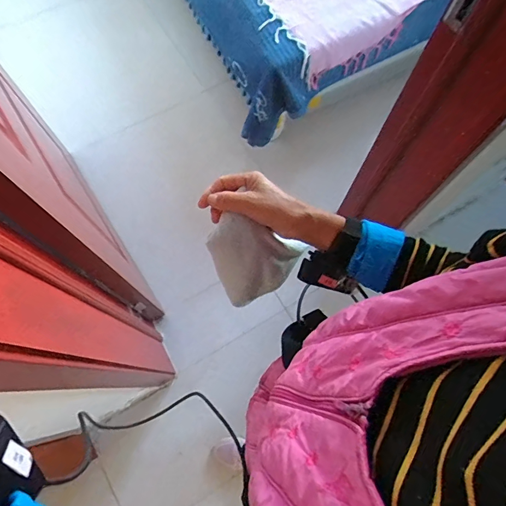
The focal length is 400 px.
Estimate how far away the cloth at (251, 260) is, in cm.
52.0
